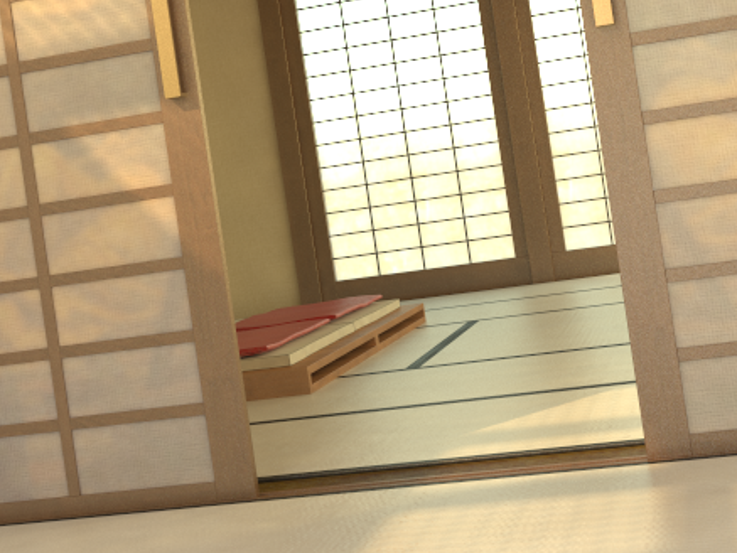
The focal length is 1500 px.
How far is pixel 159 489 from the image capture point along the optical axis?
12.2 ft

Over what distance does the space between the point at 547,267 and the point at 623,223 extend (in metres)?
6.04

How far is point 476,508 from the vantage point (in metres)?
3.18

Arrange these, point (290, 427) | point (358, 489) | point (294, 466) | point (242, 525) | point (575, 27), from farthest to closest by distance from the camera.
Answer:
1. point (575, 27)
2. point (290, 427)
3. point (294, 466)
4. point (358, 489)
5. point (242, 525)

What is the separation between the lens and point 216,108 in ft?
32.4

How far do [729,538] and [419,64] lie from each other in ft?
23.5

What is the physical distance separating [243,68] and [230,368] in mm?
6381

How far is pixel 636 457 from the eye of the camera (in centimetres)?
348

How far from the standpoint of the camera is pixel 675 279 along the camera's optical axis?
3.41 meters

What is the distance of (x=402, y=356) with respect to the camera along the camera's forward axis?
632 cm

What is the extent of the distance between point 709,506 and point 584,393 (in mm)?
1657

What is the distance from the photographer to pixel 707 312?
340cm

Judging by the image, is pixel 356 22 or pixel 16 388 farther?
pixel 356 22

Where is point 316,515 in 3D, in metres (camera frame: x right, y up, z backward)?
(-0.12, -0.53, -3.34)

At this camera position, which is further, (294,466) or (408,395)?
(408,395)

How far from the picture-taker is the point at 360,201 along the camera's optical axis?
972 centimetres

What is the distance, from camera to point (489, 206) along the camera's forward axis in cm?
954

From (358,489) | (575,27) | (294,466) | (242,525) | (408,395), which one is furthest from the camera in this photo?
(575,27)

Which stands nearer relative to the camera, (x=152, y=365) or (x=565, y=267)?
(x=152, y=365)

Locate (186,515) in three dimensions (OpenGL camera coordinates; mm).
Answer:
(-430, -561, -3551)

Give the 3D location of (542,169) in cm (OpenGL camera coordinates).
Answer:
(109, 68, -944)

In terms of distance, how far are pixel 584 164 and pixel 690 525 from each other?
676cm

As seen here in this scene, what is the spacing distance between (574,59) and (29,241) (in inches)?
242
